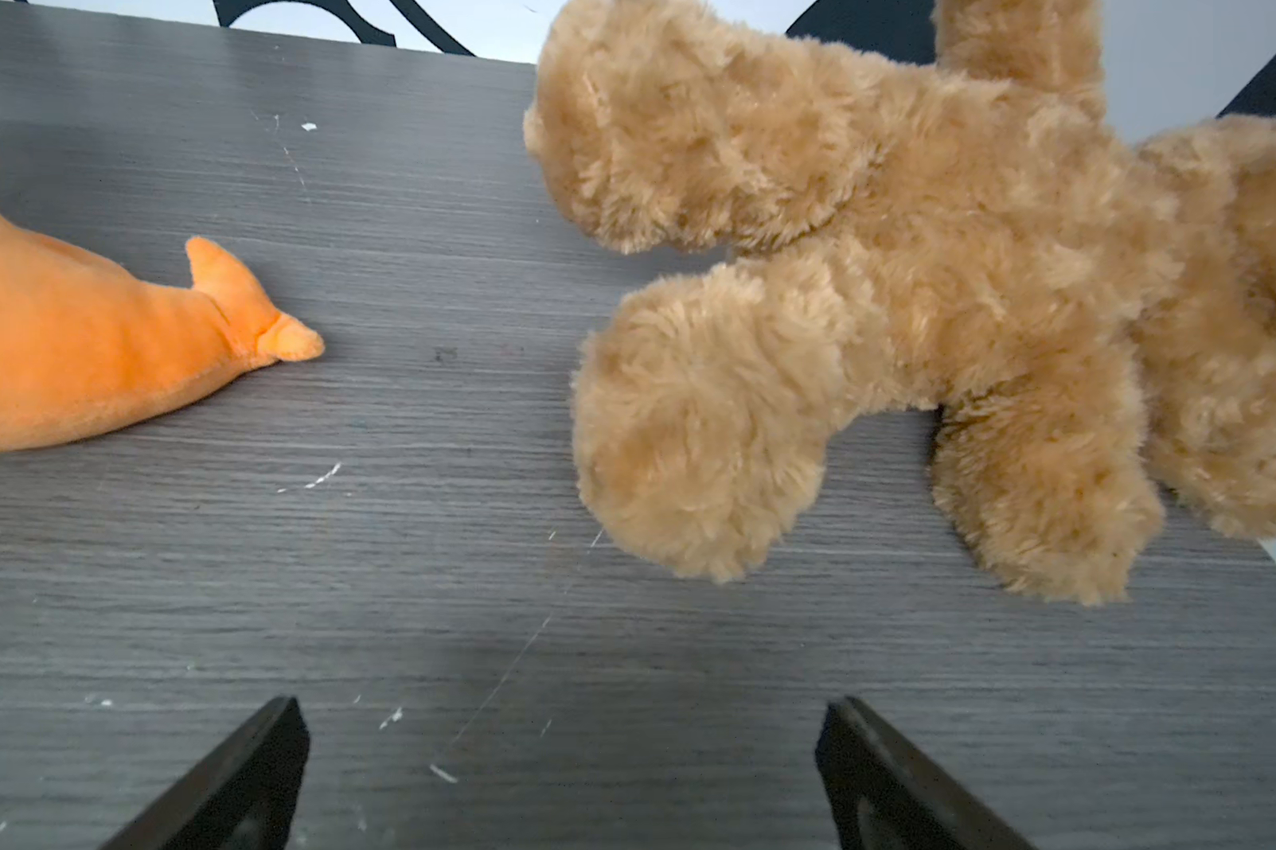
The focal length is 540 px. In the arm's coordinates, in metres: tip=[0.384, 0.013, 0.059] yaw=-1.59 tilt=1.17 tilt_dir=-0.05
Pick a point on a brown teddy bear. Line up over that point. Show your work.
Brown teddy bear: pixel (914, 282)
Going straight down, the gripper lands at: (562, 770)
Offset right in the picture ≈ 0.095 m
Offset up in the picture ≈ 0.102 m
Picture right, in the arm's axes = (cos(yaw), sin(yaw)) = (cos(-1.59), sin(-1.59)) = (-0.019, -1.000)
Picture up, in the arm's axes = (-sin(yaw), cos(yaw)) = (1.000, -0.019)
Move = offset right · picture right + offset up · picture up = 0.095 · (-0.019, -1.000) + 0.102 · (1.000, -0.019) = (0.100, -0.097) m
Goal = tip + move = (0.384, 0.013) + (0.100, -0.097) = (0.484, -0.084) m
Length of the move = √(0.100² + (-0.097)²) = 0.139 m
Lined up before the move (within 0.02 m)? 0.139 ≥ 0.02, so no
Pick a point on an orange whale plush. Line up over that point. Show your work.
Orange whale plush: pixel (2, 332)
Going straight down, the gripper lands at: (562, 770)
Offset right in the picture ≈ -0.146 m
Offset up in the picture ≈ 0.078 m
Picture right, in the arm's axes = (cos(yaw), sin(yaw)) = (cos(-1.59), sin(-1.59)) = (-0.019, -1.000)
Picture up, in the arm's axes = (-sin(yaw), cos(yaw)) = (1.000, -0.019)
Move = offset right · picture right + offset up · picture up = -0.146 · (-0.019, -1.000) + 0.078 · (1.000, -0.019) = (0.081, 0.145) m
Goal = tip + move = (0.384, 0.013) + (0.081, 0.145) = (0.465, 0.158) m
Length of the move = √(0.081² + 0.145²) = 0.166 m
Lined up before the move (within 0.02 m)? 0.166 ≥ 0.02, so no
